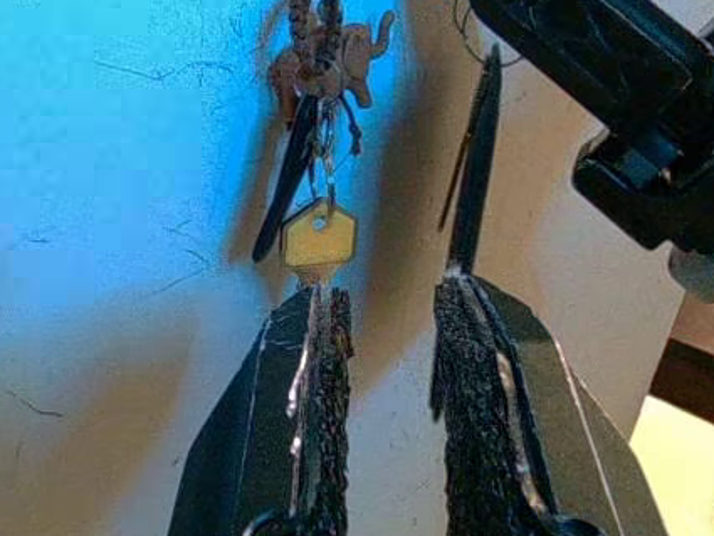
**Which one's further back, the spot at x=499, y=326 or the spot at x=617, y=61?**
the spot at x=617, y=61

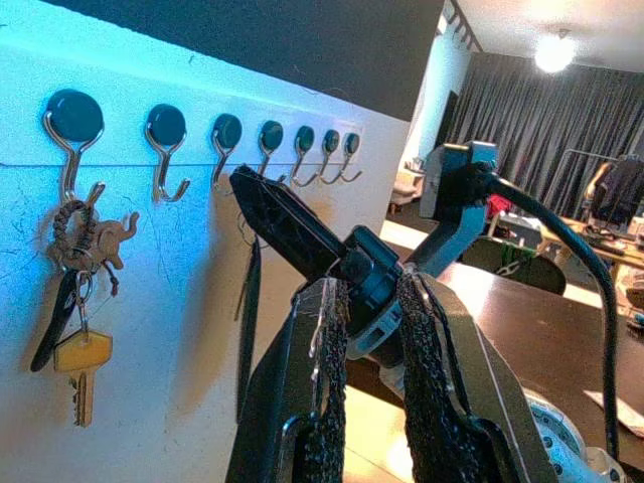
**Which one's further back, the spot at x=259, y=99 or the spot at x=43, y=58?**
the spot at x=259, y=99

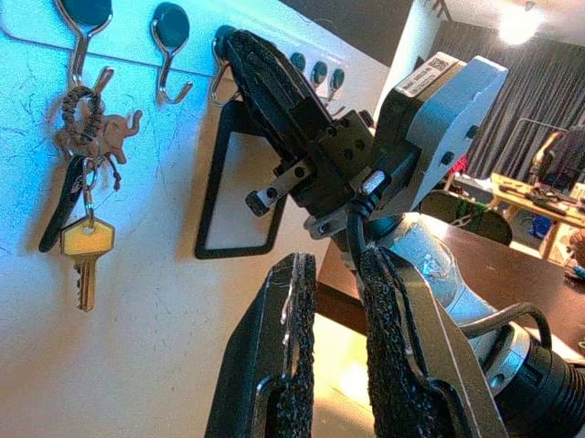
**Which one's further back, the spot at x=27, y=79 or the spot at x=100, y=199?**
the spot at x=100, y=199

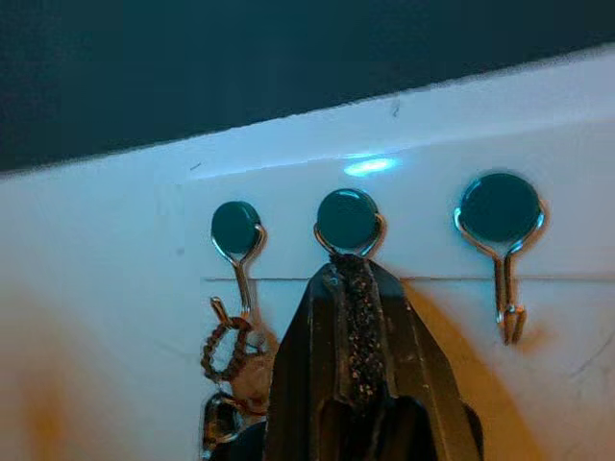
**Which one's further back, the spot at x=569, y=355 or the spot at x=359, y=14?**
the spot at x=359, y=14

